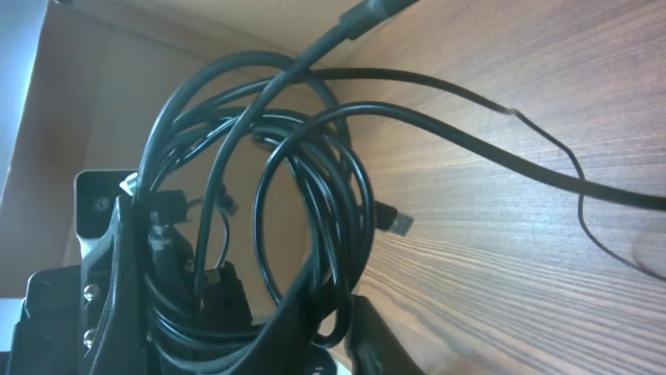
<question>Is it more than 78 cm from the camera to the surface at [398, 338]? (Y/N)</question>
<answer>N</answer>
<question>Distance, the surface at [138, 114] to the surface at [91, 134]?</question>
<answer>It comes to 12.4 cm.</answer>
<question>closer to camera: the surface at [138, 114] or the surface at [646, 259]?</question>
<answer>That's the surface at [646, 259].</answer>
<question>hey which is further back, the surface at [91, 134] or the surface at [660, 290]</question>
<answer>Probably the surface at [91, 134].</answer>
